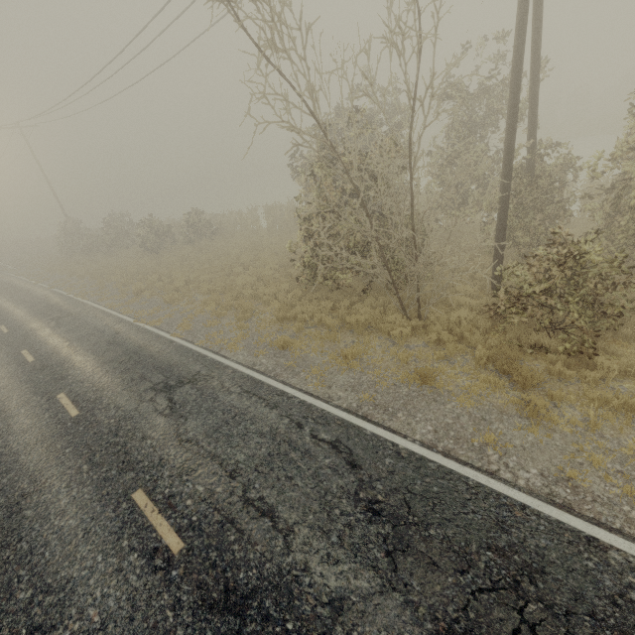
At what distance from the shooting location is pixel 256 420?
724 centimetres

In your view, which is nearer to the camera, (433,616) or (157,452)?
(433,616)

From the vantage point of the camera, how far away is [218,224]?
27000mm

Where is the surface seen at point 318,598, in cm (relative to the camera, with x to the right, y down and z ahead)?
(2, 368, 415)

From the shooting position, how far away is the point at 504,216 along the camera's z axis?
9.23 meters

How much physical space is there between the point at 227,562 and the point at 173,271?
1773 centimetres

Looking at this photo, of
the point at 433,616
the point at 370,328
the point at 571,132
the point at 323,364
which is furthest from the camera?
the point at 571,132

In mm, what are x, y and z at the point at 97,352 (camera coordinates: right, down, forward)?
(-8209, 1316, 11859)

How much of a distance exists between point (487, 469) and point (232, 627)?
4414 mm

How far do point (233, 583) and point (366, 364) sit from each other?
529cm

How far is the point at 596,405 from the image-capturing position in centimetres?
544

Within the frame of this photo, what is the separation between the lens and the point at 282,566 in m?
4.56

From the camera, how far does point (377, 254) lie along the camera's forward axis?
415 inches

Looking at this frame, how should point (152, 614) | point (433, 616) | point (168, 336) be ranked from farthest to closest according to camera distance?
point (168, 336)
point (152, 614)
point (433, 616)

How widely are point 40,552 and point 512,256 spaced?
15.3 m

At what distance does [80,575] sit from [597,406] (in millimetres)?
9397

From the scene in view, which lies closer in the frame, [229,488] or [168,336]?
[229,488]

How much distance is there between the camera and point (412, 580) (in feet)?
13.6

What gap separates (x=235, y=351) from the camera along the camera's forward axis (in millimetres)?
10289

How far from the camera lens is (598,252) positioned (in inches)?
245

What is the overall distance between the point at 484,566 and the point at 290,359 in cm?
638

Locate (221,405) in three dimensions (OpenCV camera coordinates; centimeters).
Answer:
(-239, 219, 792)

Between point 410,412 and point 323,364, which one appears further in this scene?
point 323,364
